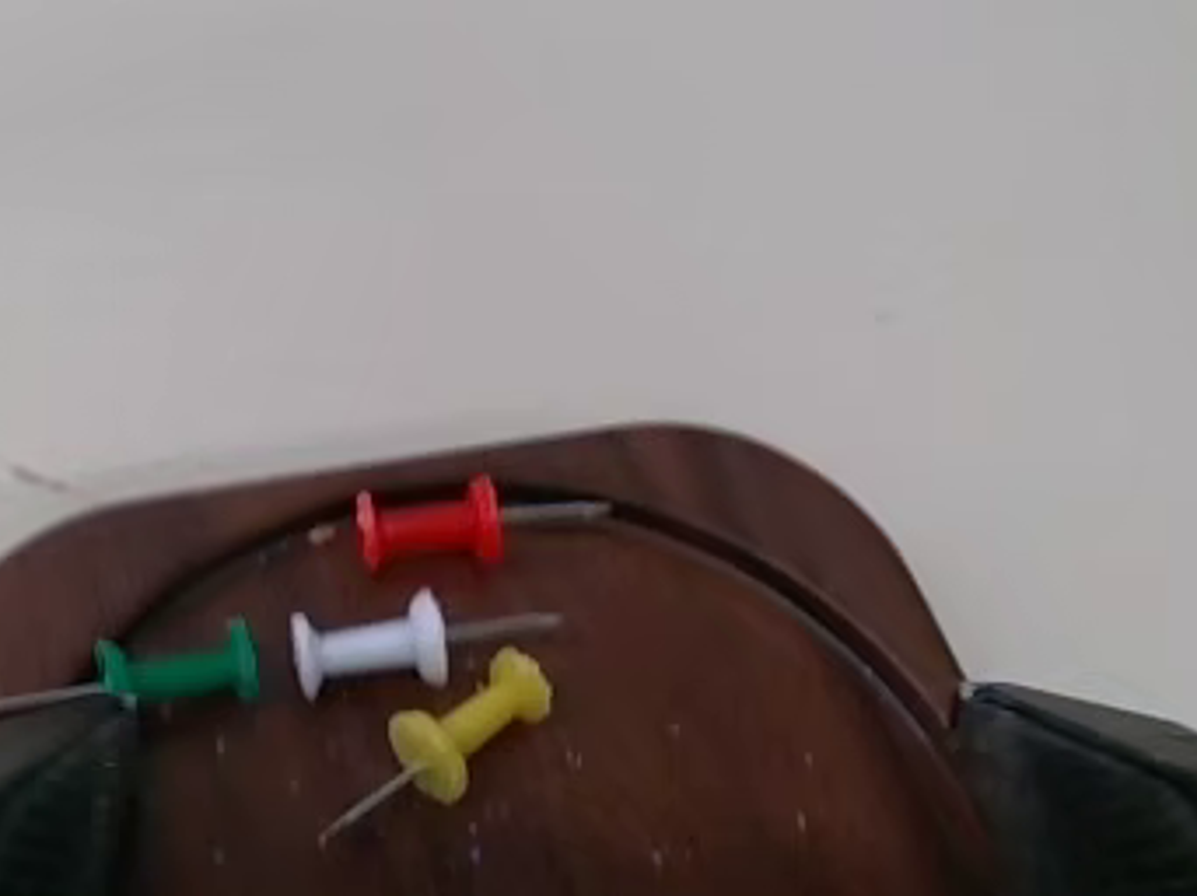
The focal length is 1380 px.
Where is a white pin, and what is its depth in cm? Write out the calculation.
Pixel: (400, 645)
Opposite edges: (296, 653), (557, 624)
Size in pixels = √((557 − 296)² + (653 − 624)²) = 263 px
Real size ≈ 2.4 cm
Depth = focal length × real size ÷ size in pixels = 1380 × 2.4 ÷ 263 = 12.6 cm
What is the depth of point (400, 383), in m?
0.15
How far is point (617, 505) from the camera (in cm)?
12.9
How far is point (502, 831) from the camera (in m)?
0.11
